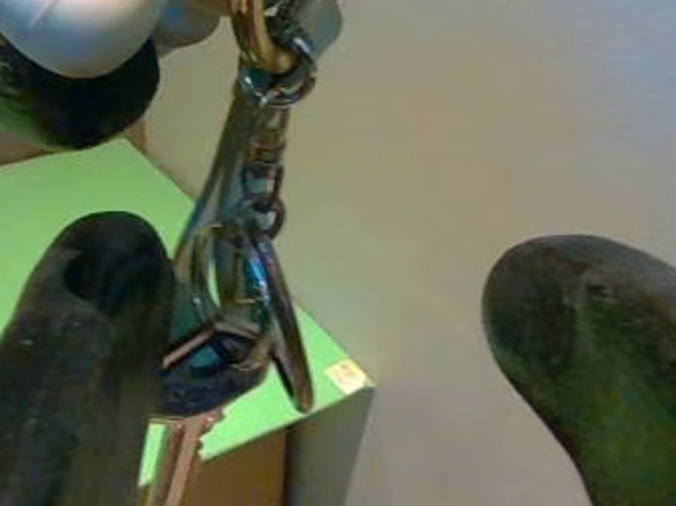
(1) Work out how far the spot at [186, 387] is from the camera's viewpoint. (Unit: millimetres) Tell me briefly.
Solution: The spot at [186, 387] lies at roughly 108 mm from the camera.
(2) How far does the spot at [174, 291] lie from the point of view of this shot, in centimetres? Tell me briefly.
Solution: The spot at [174, 291] appears at a camera distance of 9.9 cm.
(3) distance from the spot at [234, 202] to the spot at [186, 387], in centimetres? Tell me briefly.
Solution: Going straight from the spot at [234, 202] to the spot at [186, 387] covers 2.6 cm.
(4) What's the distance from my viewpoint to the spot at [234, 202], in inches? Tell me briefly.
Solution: Measured from the camera, the spot at [234, 202] is 4.0 in away.
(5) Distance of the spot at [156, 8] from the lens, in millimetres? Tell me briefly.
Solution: The camera sees the spot at [156, 8] at a depth of 71 mm.
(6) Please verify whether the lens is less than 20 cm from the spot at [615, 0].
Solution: no
